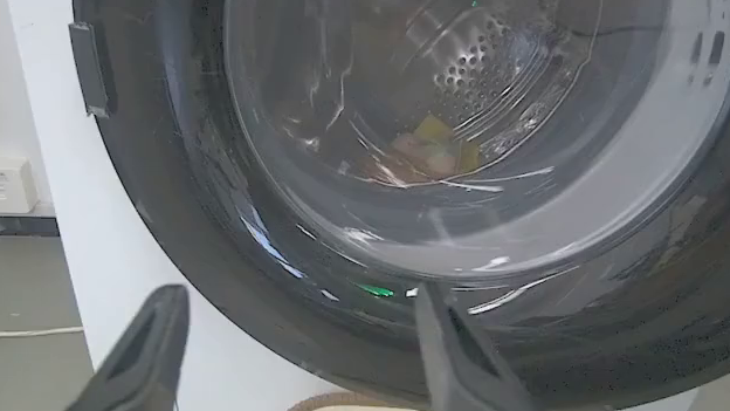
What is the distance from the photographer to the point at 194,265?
448 mm

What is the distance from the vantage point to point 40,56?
1.329ft

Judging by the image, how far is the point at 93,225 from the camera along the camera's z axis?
1.535 feet

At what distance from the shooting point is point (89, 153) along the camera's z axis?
0.44 metres

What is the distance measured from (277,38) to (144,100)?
0.11 metres

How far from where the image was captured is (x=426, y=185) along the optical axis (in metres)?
0.50

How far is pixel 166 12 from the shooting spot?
386 mm

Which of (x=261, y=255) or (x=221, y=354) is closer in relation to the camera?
(x=261, y=255)

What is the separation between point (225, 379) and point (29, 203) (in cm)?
72.4

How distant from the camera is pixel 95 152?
438 millimetres

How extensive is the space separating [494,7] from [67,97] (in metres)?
0.32

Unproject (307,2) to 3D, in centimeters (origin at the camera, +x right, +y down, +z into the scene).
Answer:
(-4.3, -14.7, 43.2)

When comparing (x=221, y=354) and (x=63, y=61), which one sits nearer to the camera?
(x=63, y=61)

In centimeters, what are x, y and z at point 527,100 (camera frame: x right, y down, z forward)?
(12.6, -8.1, 47.4)

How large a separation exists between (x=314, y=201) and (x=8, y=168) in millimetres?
815

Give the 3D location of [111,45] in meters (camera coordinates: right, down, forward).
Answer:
(-0.170, -0.107, 0.379)

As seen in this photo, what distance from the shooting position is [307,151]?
0.47 metres

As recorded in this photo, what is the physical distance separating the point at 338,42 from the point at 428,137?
105 millimetres

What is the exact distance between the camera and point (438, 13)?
1.459 ft

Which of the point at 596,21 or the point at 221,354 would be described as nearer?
the point at 596,21

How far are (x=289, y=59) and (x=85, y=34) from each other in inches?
5.73
